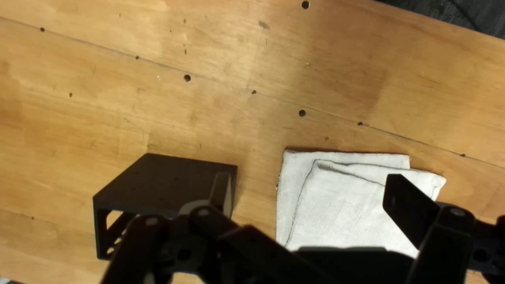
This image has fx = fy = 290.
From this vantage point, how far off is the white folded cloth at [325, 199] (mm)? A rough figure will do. 419 mm.
